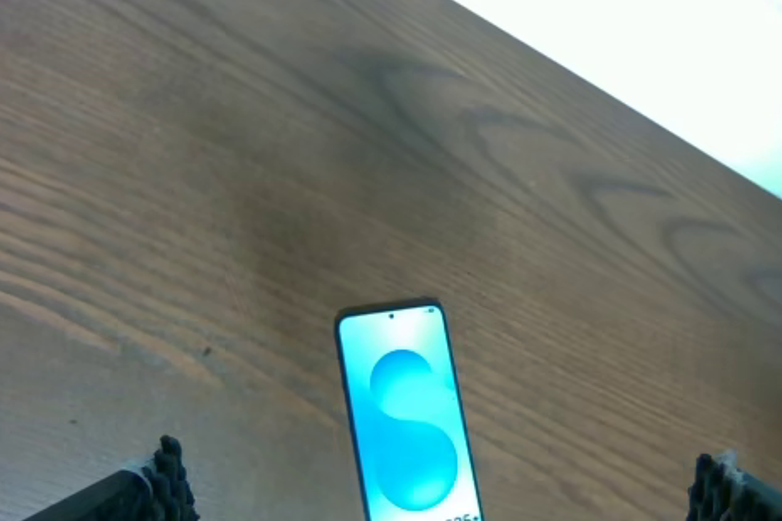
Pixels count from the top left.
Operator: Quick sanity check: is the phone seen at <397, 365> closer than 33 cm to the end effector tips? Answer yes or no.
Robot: Yes
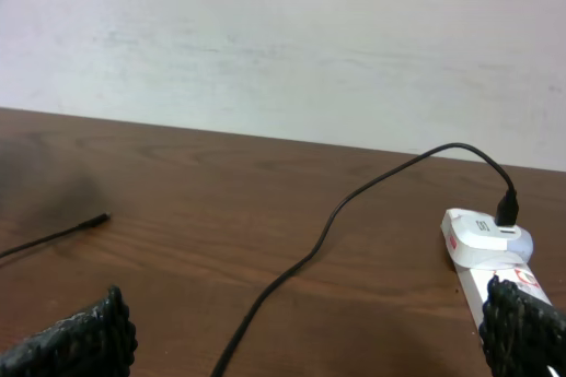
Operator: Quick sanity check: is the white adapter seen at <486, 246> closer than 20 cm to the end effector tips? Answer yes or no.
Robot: No
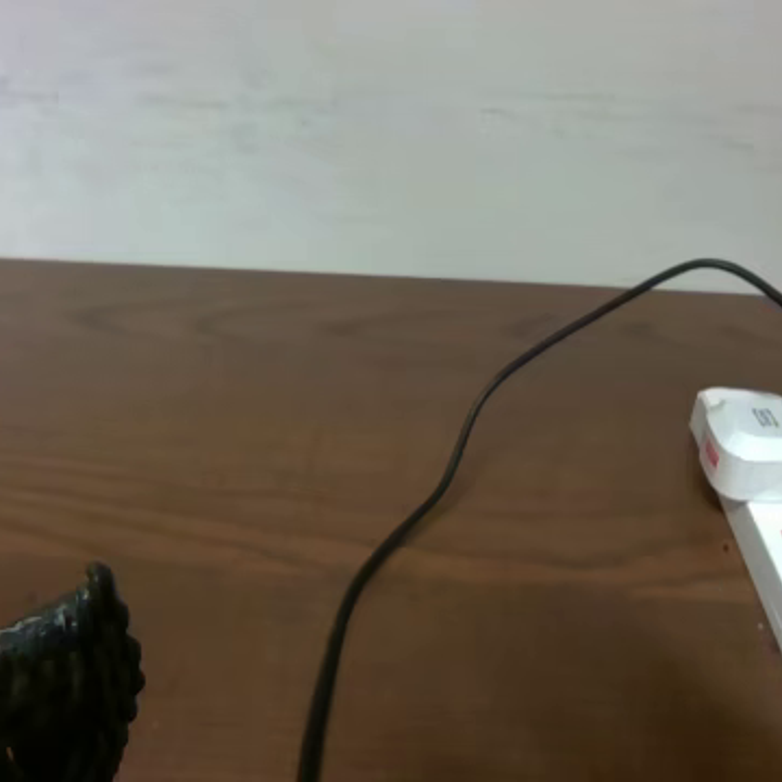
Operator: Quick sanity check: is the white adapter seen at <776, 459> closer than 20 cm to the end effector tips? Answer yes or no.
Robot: No
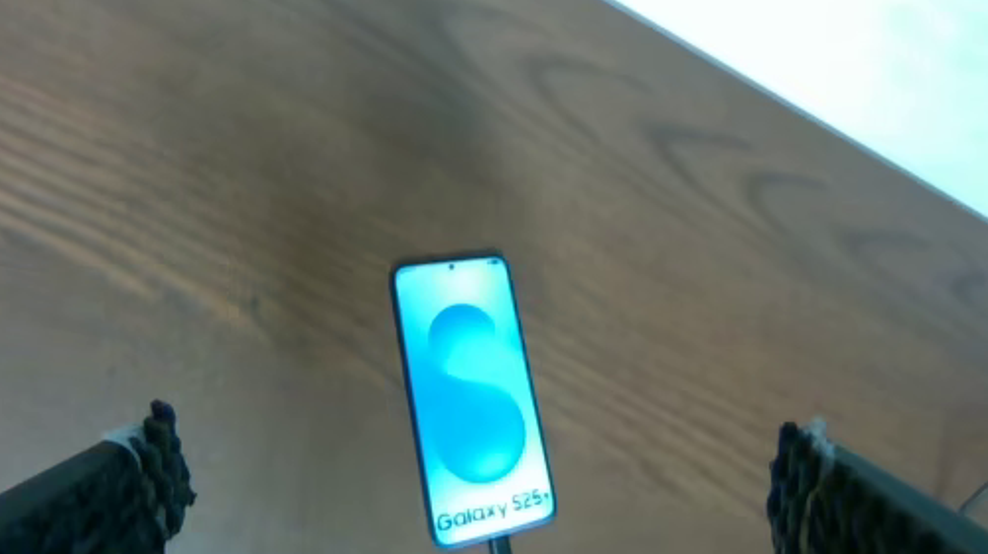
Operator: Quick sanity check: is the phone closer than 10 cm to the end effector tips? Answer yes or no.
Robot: No
